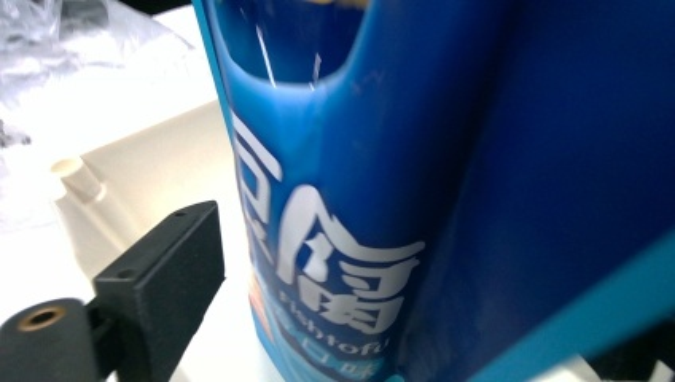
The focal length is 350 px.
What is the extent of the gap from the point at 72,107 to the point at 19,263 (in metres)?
0.195

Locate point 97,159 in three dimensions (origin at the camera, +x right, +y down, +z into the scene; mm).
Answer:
(-147, -19, 211)

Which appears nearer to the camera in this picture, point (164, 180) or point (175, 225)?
point (175, 225)

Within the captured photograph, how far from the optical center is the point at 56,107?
365mm

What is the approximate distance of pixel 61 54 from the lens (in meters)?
0.413

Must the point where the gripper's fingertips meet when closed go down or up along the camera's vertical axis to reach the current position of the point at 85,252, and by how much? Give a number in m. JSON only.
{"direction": "down", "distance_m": 0.030}

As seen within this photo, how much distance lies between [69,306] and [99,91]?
417mm

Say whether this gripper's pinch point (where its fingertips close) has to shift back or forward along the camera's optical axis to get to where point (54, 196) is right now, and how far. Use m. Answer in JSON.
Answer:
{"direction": "forward", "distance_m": 0.068}

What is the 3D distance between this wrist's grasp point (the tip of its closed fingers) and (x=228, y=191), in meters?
0.206

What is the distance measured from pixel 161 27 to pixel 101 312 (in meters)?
0.347

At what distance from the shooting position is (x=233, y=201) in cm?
28.5

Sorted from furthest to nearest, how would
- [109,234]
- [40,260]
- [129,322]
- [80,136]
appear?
[80,136] → [40,260] → [109,234] → [129,322]

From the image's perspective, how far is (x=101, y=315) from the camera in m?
0.064

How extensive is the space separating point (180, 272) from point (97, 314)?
17mm

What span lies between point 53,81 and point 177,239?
450 millimetres

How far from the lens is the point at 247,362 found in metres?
0.201

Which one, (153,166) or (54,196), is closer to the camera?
(54,196)

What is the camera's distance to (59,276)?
237mm

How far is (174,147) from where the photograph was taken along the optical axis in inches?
9.56

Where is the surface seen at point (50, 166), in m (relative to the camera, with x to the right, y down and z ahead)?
(-0.164, -0.014, 0.196)

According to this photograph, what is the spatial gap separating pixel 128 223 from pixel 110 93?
229mm

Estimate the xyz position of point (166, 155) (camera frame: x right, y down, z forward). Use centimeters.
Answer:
(-11.9, -2.5, 24.1)

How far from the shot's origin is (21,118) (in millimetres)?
350

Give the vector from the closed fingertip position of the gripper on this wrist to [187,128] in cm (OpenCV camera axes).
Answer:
(-11.4, -5.1, 13.1)

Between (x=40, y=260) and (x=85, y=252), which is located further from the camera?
(x=40, y=260)

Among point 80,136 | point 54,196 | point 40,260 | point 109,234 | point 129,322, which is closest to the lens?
point 129,322

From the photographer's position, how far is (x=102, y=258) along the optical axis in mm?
213
